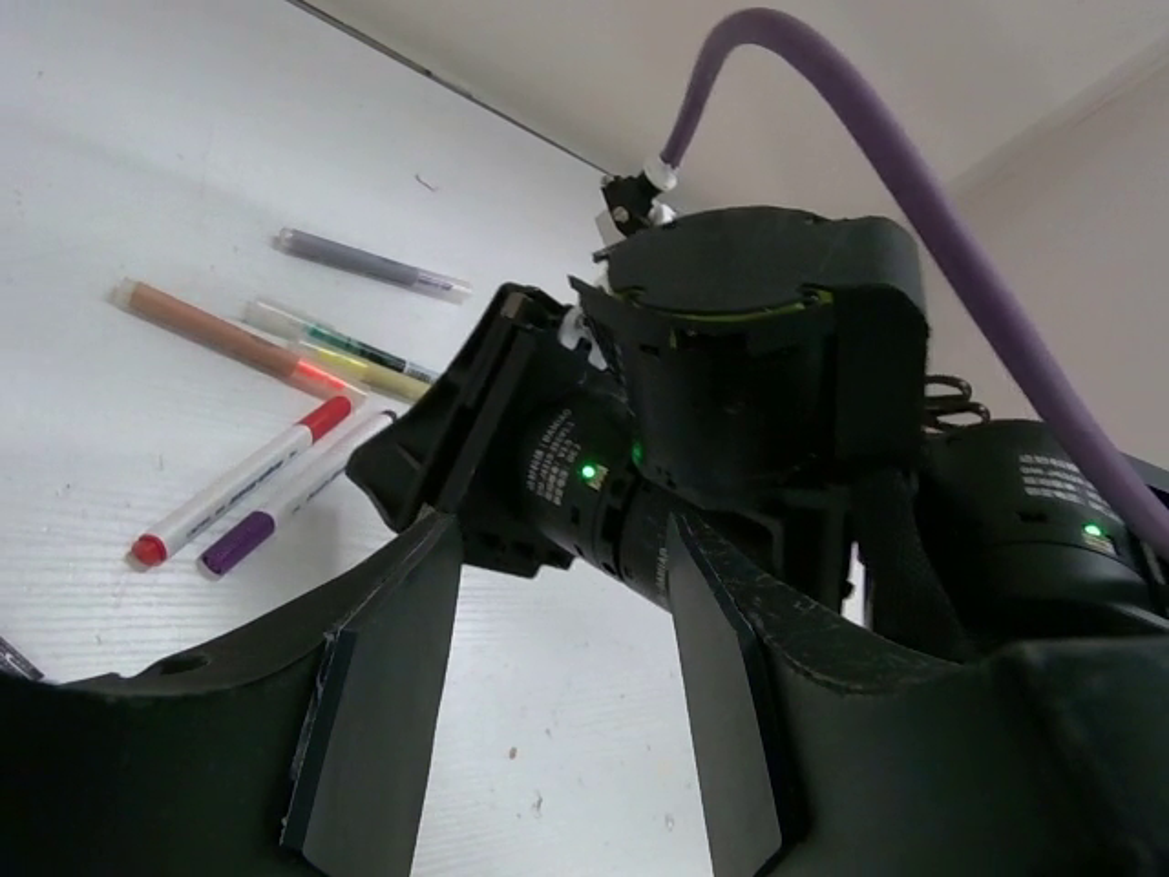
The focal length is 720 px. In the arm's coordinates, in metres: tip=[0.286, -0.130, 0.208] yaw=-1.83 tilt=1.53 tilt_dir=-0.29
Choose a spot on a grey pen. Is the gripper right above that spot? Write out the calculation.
Grey pen: at (375, 265)
Spot straight below the gripper: (247, 728)
Gap right in the picture ~ -0.002 m
Gap up in the picture ~ 0.258 m
Picture right, in the arm's axes = (cos(yaw), sin(yaw)) = (cos(-1.83), sin(-1.83)) = (-0.256, -0.967)
Picture up, in the arm's axes = (-sin(yaw), cos(yaw)) = (0.967, -0.256)
Move = gap right * picture right + gap up * picture up = -0.002 * (-0.256, -0.967) + 0.258 * (0.967, -0.256) = (0.250, -0.064) m
Goal = tip + move = (0.286, -0.130) + (0.250, -0.064) = (0.536, -0.194) m
Length of the move = sqrt(0.250**2 + (-0.064)**2) = 0.258 m
Lined up (within 0.02 m)? 0.258 >= 0.02, so no
